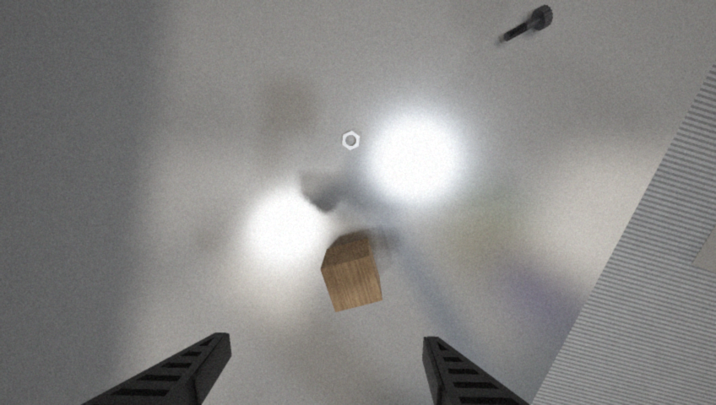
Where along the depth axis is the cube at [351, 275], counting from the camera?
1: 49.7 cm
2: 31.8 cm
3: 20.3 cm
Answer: 3: 20.3 cm
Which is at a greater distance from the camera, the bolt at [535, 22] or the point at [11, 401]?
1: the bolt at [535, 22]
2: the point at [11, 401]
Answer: 2: the point at [11, 401]
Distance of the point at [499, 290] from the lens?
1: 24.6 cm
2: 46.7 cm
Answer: 1: 24.6 cm
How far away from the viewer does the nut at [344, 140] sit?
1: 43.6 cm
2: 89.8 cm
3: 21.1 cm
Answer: 3: 21.1 cm
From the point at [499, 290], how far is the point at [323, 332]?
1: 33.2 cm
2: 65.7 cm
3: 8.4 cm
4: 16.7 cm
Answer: 4: 16.7 cm
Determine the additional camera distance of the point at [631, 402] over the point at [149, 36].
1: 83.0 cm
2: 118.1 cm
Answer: 2: 118.1 cm
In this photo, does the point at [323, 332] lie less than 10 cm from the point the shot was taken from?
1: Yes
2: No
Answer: 2: No
